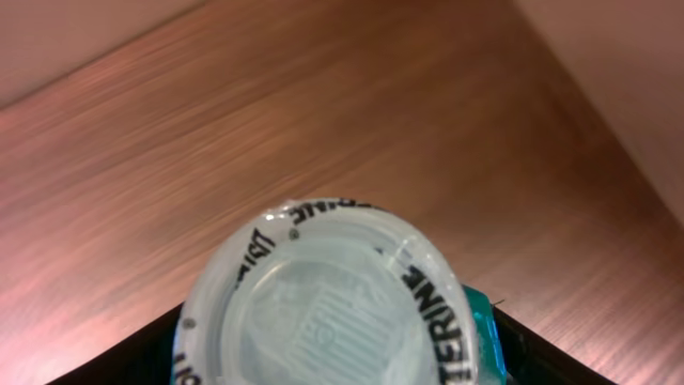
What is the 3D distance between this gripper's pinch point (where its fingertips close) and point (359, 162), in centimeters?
30.1

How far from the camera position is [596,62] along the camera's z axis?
413mm

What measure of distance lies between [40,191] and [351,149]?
0.33m

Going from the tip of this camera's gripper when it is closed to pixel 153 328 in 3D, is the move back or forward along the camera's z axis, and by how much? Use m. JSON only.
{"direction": "back", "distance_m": 0.020}

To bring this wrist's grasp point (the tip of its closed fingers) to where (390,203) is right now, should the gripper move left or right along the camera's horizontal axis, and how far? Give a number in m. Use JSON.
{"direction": "right", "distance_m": 0.058}

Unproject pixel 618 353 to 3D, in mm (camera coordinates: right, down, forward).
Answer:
(312, 180, 383)

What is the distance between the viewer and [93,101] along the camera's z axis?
369 millimetres

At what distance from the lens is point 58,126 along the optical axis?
1.184ft

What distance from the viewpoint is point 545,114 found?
418mm

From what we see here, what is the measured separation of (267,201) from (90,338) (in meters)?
0.22

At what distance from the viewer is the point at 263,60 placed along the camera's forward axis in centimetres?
39.4

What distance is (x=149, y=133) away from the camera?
0.37 metres

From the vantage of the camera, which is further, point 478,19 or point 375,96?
point 478,19

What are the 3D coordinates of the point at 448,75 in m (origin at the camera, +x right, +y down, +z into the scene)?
(0.131, -0.139, 0.413)

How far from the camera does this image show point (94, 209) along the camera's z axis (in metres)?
0.35

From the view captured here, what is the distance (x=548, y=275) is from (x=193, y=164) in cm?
41.1

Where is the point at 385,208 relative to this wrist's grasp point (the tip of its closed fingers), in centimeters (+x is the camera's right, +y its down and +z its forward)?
(5.1, -1.7, 28.7)

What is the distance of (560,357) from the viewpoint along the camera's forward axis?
6.4cm

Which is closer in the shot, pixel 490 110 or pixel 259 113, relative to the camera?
pixel 259 113

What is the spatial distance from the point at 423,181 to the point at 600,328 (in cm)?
25.8

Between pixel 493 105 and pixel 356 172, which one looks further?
pixel 493 105

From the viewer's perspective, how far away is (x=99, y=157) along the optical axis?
36.1 centimetres

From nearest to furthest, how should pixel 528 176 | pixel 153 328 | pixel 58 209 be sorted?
pixel 153 328
pixel 58 209
pixel 528 176

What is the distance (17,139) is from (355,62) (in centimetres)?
36.8

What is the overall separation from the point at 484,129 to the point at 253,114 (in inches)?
10.52

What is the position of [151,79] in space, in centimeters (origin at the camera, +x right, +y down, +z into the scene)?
(-20.6, -12.3, 37.8)

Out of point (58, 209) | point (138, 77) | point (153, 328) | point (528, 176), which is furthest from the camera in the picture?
point (528, 176)
